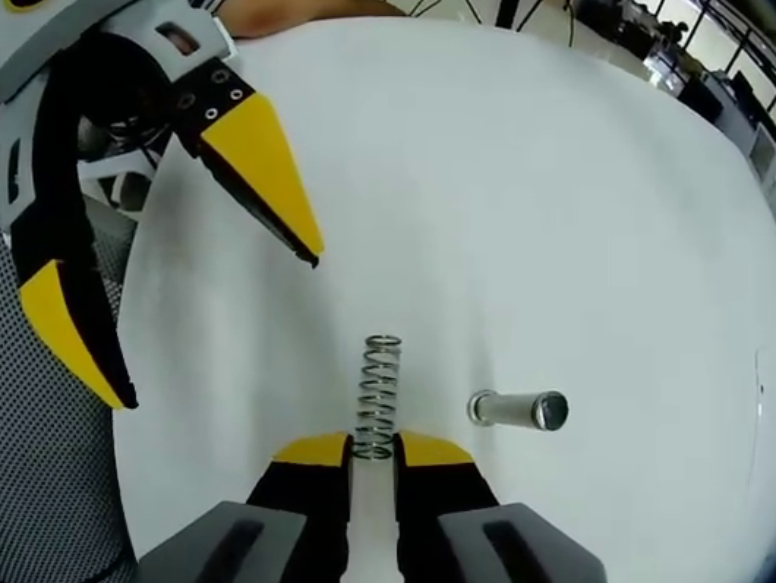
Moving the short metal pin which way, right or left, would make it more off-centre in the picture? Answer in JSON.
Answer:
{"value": "right"}
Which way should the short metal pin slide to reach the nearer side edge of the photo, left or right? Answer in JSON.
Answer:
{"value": "right"}
